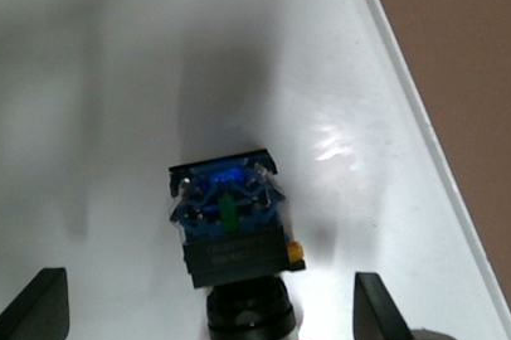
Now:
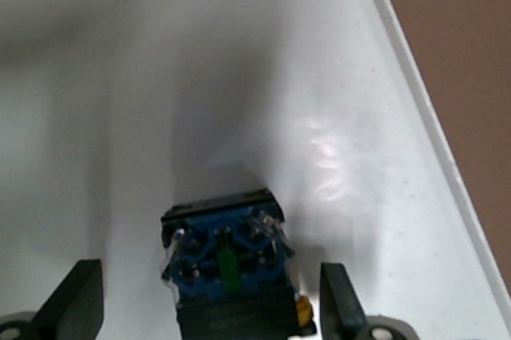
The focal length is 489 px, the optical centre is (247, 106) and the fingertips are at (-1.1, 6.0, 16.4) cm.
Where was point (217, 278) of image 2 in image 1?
[218, 220]
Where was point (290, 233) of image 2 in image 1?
[282, 183]
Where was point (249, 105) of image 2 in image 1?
[247, 74]
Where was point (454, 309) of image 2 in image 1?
[433, 257]
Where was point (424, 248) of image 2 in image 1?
[405, 202]
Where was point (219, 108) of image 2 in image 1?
[220, 78]
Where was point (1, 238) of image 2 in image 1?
[32, 190]
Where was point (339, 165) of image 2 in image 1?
[327, 128]
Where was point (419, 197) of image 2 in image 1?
[400, 156]
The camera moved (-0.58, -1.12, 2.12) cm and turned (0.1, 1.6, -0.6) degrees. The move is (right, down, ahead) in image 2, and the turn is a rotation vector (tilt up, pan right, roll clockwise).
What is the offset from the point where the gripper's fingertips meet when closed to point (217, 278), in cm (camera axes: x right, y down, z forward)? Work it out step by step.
Match in image 1: (218, 220)
Lens distortion: small
Without the rotation = (218, 220) rotated by (-0.1, -1.6, 0.6) degrees = (203, 221)
Parallax in y = 221 − 278 = -57 px
Pixels from centre = 221 − 106 = 115 px
Depth = (focal length × move down − pixels from centre × move ahead) / parallax = (489 × (-1.12) − 115 × 2.12) / (-57) = (-547.68 − 243.8) / (-57) = -791.48 / (-57) = 13.9 cm
Right of the camera = (x − centre x) × depth / focal length = (217 − 247) × 13.9 / 489 = -0.9 cm
Down from the camera = (y − centre y) × depth / focal length = (278 − 106) × 13.9 / 489 = 4.9 cm
From the fingertips = (right, down, depth) − fingertips = (-0.9, 4.9, 13.9) − (-1.1, 6.0, 16.4) = (0.2, -1.1, -2.5) cm
Between the fingers? maybe
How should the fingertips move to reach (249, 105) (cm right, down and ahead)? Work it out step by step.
Match in image 1: (247, 74)
Lens distortion: small
Without the rotation = (247, 74) rotated by (-0.1, -1.6, 0.6) degrees = (234, 75)
Parallax in y = 75 − 105 = -30 px
Pixels from centre = 75 − 106 = -31 px
Depth = (focal length × move down − pixels from centre × move ahead) / parallax = (489 × (-1.12) − (-31) × 2.12) / (-30) = (-547.68 − (-65.72)) / (-30) = -481.96 / (-30) = 16.1 cm
Right of the camera = (x − centre x) × depth / focal length = (249 − 247) × 16.1 / 489 = 0.1 cm
Down from the camera = (y − centre y) × depth / focal length = (105 − 106) × 16.1 / 489 = 0.0 cm
From the fingertips = (right, down, depth) − fingertips = (0.1, 0.0, 16.1) − (-1.1, 6.0, 16.4) = (1.2, -6.0, -0.3) cm
Between the fingers? no
